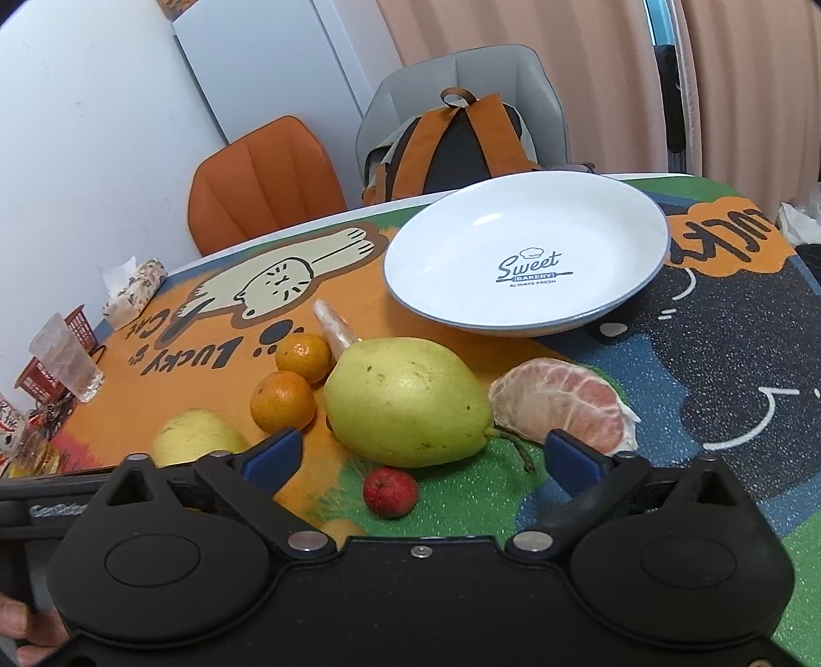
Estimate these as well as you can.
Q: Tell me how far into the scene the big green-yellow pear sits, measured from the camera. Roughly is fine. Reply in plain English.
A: That's 0.16 m.
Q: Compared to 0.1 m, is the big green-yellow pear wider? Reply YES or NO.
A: NO
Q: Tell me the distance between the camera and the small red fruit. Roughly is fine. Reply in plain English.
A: Maybe 0.17 m.
